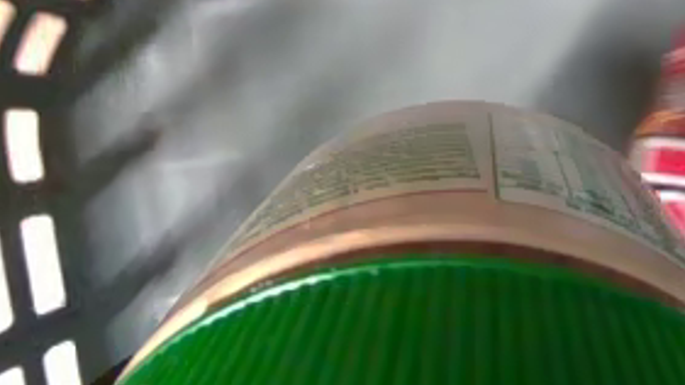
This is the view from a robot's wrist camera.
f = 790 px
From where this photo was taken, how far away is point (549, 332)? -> 6.3cm
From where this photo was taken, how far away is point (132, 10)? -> 23.7cm
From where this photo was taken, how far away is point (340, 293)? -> 6.9cm
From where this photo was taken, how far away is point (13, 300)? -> 21.1cm
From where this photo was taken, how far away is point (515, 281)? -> 6.7cm
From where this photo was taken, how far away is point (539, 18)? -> 22.9cm
